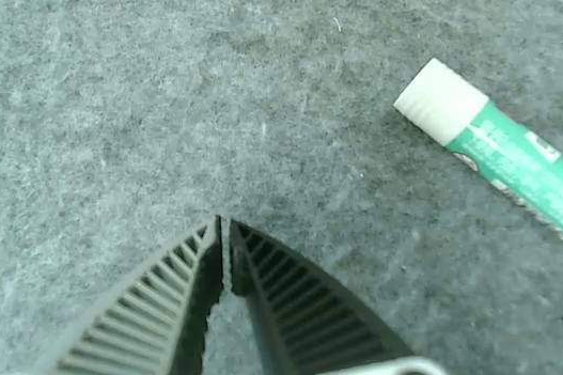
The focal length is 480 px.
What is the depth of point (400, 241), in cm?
15.2
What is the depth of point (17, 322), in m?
0.14
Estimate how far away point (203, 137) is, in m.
0.16
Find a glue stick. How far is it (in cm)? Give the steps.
Position in the image: (509, 168)
Opposite edges: (497, 189), (538, 137)
Size in pixels = sqrt((538 - 497)^2 + (189 - 137)^2) = 66 px
Real size ≈ 1.9 cm
Distance from the camera = focal length * real size / size in pixels = 480 * 1.9 / 66 = 13.8 cm
